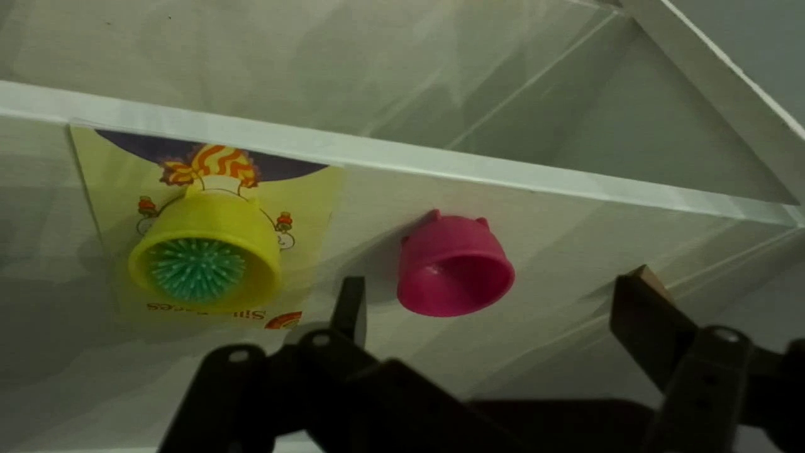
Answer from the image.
Given the green spiky ball and the smooth pink bowl at 456,271, the farther one from the lens is the smooth pink bowl.
A grasp on the smooth pink bowl at 456,271 requires a jaw opening of about 2.2 inches.
